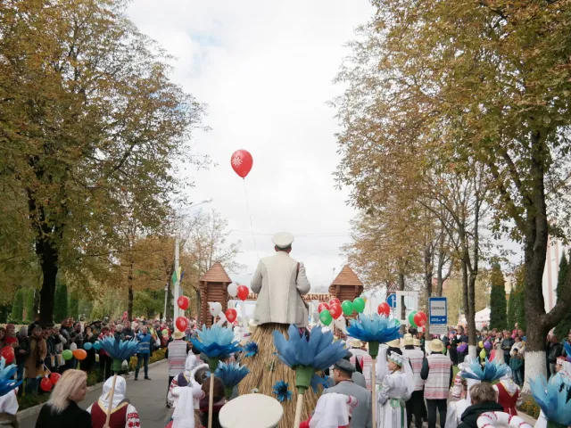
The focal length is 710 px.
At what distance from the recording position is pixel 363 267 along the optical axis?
5170 cm

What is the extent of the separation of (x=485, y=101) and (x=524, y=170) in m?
3.42

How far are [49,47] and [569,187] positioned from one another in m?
16.9

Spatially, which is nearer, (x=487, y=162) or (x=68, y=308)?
(x=487, y=162)

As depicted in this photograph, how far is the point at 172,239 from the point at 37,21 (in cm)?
3639

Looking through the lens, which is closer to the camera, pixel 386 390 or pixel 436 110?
pixel 386 390

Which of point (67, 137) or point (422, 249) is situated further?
point (422, 249)

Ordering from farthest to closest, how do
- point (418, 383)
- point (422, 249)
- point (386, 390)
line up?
point (422, 249), point (418, 383), point (386, 390)

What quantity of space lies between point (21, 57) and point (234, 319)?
11.5m

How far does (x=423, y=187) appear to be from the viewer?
2970cm

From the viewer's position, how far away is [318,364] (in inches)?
208

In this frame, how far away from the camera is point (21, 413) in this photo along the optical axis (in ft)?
48.2

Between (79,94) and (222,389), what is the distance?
54.6 ft

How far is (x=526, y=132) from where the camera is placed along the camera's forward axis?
1507cm

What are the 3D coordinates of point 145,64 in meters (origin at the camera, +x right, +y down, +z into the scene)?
(-5.36, -5.74, 27.45)

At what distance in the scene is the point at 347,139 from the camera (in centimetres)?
2646

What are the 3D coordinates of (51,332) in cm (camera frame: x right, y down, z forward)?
(-606, 306, 1849)

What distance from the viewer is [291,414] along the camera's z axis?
8.14m

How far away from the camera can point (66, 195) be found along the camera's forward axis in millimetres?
20723

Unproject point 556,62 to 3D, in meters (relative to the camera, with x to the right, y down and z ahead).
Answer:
(5.25, -2.93, 13.83)

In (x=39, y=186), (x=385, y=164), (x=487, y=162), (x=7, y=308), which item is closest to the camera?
(x=487, y=162)

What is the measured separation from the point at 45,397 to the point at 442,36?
41.3 ft

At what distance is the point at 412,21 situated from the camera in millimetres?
17318
